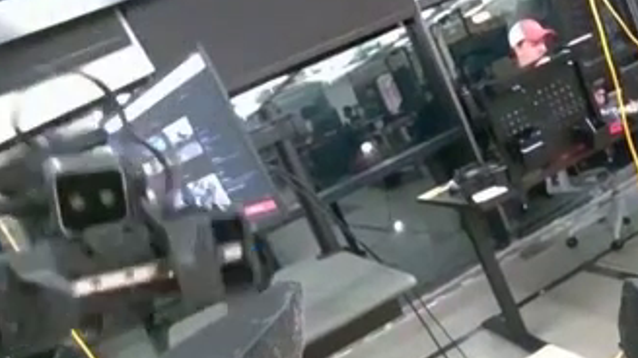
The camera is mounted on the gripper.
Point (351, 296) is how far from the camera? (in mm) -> 1220
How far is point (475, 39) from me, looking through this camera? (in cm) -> 385
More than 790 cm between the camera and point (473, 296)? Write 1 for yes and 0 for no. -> 0
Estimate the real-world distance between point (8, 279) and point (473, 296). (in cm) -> 361
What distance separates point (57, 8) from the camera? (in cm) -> 345
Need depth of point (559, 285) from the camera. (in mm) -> 3370
